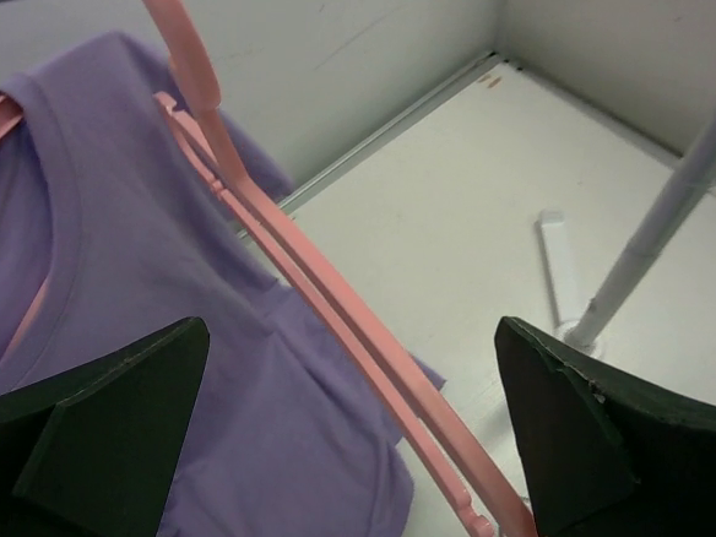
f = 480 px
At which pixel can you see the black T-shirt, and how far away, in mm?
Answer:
not in this picture
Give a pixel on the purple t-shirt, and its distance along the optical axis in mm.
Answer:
column 133, row 244, 372 mm
